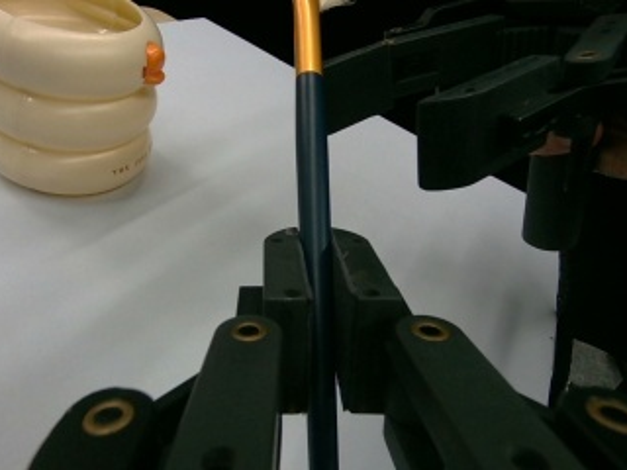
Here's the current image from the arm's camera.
Between the point at column 34, row 171 and the point at column 437, row 42, the nearer to the camera turns out to be the point at column 437, row 42.
Checking the cream holder @ column 59, row 89 against the point at column 461, row 239, the farther from the camera turns out to be the point at column 461, row 239.
The camera sees the small orange nub @ column 153, row 61 at a depth of 8.7 inches.
Between the point at column 218, row 206 and the point at column 14, row 282, the one closer to the camera is the point at column 14, row 282.
In camera coordinates, the point at column 30, row 269 has a depth of 8.1 inches.
The distance of the point at column 34, row 171 from the cream holder @ column 59, row 89 is about 2.2 inches.
The 3D distance between the small orange nub @ column 153, row 61 and the point at column 30, row 269 comes to 5.0 inches.
